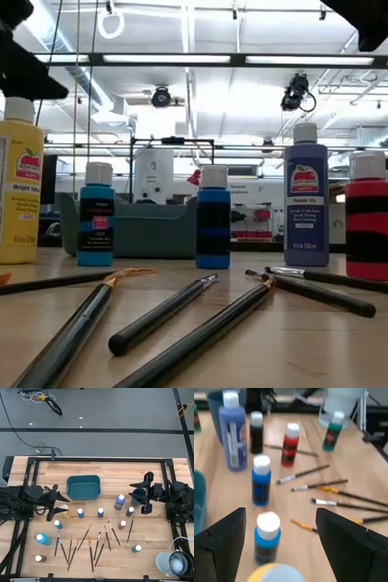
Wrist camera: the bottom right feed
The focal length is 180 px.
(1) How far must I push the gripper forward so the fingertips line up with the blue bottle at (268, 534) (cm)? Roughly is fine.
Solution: Looks like 7 centimetres.
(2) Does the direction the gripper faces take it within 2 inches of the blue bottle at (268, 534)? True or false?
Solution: False
